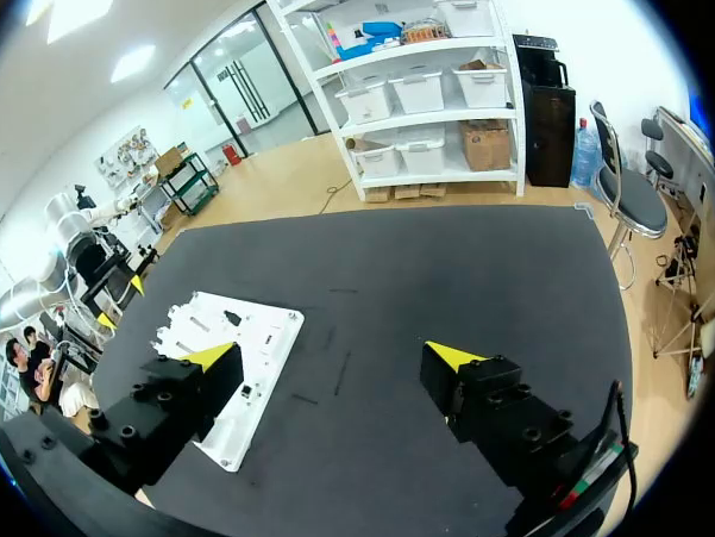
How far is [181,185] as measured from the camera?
2.611 m

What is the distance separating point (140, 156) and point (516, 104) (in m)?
4.452

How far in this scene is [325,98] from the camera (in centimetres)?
118.8

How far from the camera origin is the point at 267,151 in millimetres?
3270

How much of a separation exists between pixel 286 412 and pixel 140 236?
13.224ft

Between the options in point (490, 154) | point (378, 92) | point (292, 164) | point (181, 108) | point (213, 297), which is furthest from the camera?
point (181, 108)

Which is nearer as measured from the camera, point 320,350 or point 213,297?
point 320,350

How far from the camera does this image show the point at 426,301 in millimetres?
310

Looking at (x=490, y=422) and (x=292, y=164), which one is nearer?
(x=490, y=422)

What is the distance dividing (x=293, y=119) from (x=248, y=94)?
31.47 inches

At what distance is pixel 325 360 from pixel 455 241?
0.249 m

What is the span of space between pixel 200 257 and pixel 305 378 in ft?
1.625

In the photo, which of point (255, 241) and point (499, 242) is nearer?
point (499, 242)

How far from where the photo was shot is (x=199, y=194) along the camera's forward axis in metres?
2.753

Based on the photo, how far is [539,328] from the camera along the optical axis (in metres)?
0.230

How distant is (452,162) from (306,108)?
7.370ft

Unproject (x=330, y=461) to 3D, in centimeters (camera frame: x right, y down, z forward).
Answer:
(-2.5, 20.8, 21.1)

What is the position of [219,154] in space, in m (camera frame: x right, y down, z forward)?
(-2.294, -1.914, 3.450)

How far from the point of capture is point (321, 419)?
0.248 meters

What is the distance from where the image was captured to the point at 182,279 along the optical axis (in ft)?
1.819

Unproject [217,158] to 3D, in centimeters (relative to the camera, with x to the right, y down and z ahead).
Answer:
(-238.2, -187.1, 353.1)

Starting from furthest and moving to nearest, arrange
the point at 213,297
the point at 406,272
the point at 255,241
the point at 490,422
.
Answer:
the point at 255,241, the point at 213,297, the point at 406,272, the point at 490,422

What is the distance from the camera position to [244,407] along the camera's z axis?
27.5 centimetres
